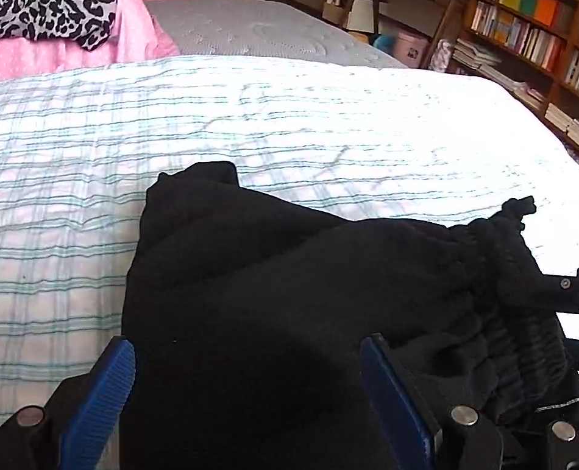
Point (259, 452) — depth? I'd estimate 0.124 metres.
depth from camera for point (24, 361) It's 0.177 metres away.
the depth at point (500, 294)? About 0.175 metres.
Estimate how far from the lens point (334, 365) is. It's roughly 0.150 metres from the lens.
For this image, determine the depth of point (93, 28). Somewhere near 0.670 metres.
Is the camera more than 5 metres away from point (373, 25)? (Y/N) N.
